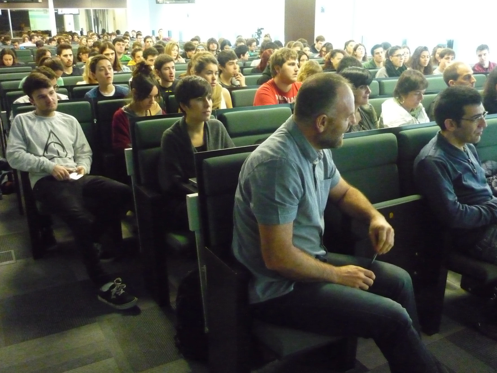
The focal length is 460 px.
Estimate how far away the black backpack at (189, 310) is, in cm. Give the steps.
Endpoints: (189, 272), (199, 362)
Actual size ≈ 37.3 cm
Apparent size = √((199 - 189)² + (362 - 272)²) = 91 px
Distance from the camera = focal length × actual size / apparent size = 460 × 37.3 / 91 = 188.5 cm
